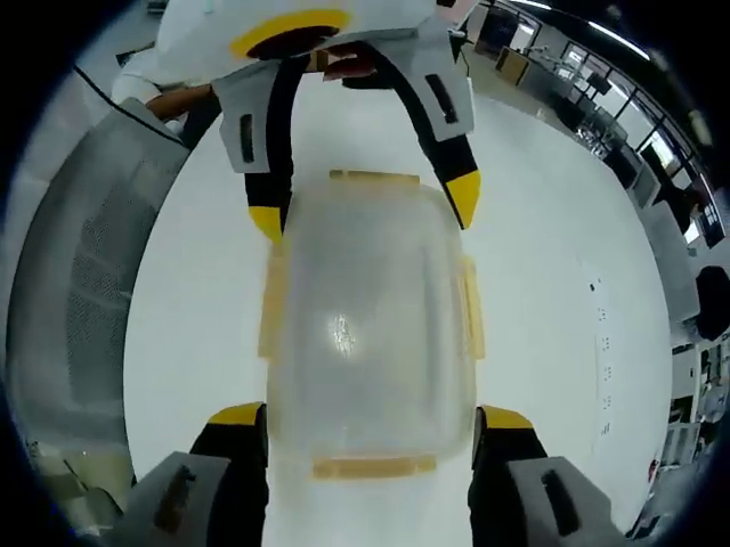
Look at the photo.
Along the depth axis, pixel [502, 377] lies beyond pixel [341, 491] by 1.6 in.
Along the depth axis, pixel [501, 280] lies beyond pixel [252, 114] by 5.1 in.
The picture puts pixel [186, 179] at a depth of 9.2 in.
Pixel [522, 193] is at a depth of 10.4 in.
